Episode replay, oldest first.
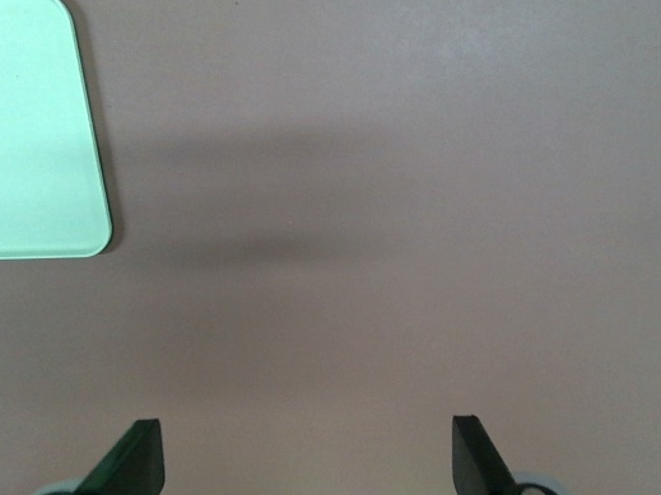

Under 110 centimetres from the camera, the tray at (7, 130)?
Yes

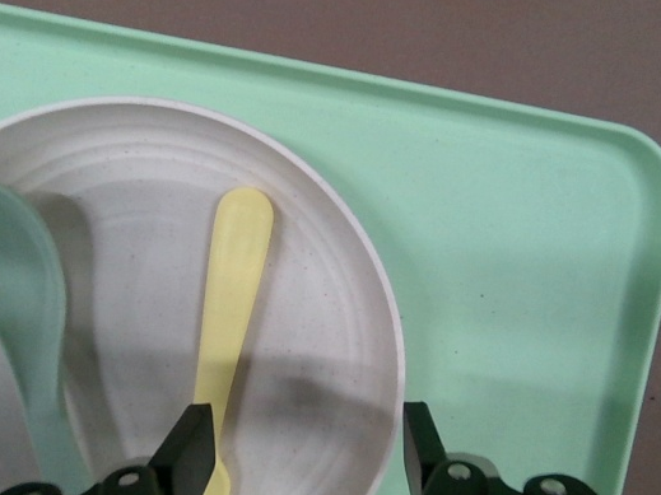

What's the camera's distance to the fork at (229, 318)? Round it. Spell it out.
Nineteen centimetres

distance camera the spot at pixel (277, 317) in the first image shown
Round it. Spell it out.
Fifty-six centimetres

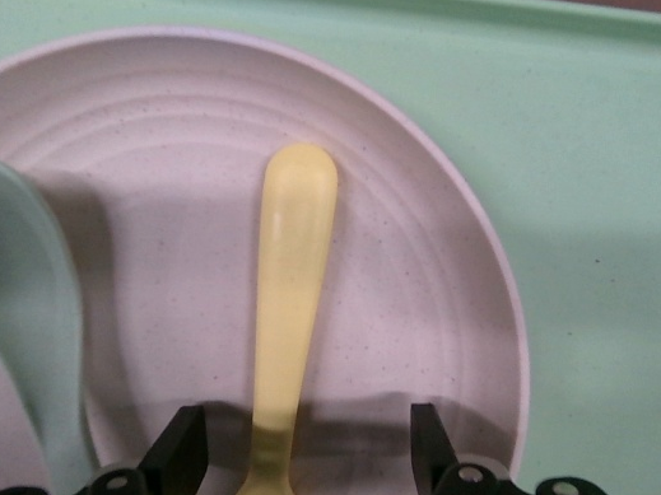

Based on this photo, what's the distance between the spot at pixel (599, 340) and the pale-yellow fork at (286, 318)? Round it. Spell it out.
Ten centimetres

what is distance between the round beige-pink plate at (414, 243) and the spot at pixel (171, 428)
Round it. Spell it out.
Nine centimetres

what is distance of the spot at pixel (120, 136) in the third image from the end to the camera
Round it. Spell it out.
Fifty centimetres

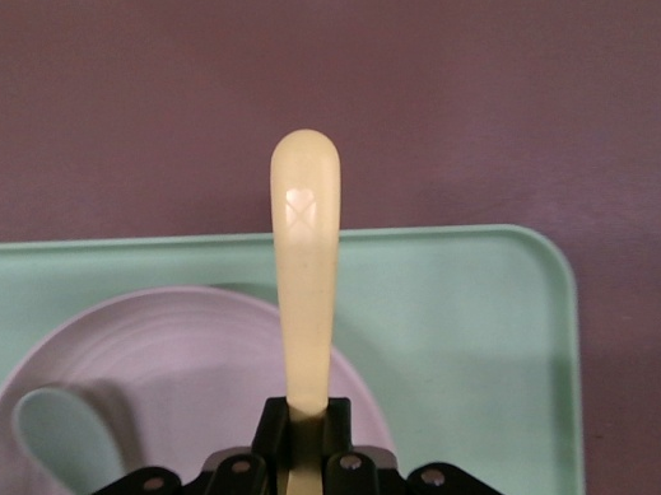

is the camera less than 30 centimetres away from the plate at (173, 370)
Yes

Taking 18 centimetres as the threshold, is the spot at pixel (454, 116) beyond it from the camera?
Yes

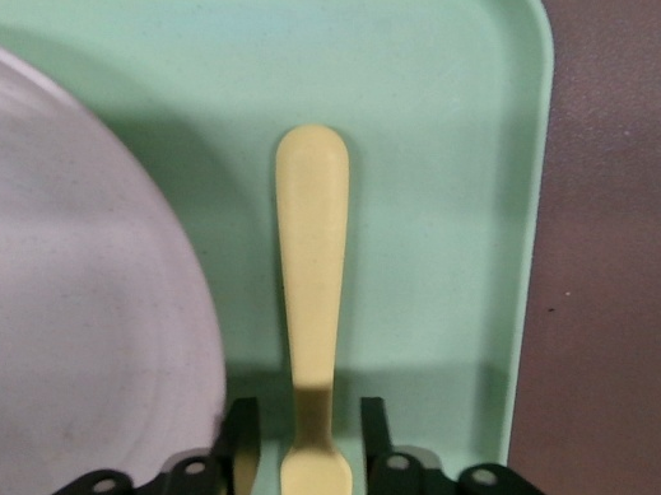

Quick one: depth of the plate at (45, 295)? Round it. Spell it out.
Sixteen centimetres

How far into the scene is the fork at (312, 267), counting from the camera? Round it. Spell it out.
Fifteen centimetres

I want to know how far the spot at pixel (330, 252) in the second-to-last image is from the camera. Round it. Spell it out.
Thirteen centimetres

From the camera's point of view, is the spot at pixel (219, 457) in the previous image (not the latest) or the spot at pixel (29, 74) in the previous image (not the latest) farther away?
The spot at pixel (29, 74) in the previous image (not the latest)

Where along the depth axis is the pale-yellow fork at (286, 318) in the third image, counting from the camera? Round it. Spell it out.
Fourteen centimetres

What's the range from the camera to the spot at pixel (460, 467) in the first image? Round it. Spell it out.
Fourteen centimetres

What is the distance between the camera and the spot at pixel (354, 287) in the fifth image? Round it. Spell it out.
Sixteen centimetres

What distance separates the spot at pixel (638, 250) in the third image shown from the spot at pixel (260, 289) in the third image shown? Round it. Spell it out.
Twelve centimetres

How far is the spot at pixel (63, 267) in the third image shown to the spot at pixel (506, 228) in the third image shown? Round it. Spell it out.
Thirteen centimetres

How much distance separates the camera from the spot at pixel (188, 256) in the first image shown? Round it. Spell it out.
Fifty-four centimetres

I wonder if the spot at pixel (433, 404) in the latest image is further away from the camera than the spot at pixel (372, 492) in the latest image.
Yes

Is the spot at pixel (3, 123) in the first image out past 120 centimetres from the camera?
No

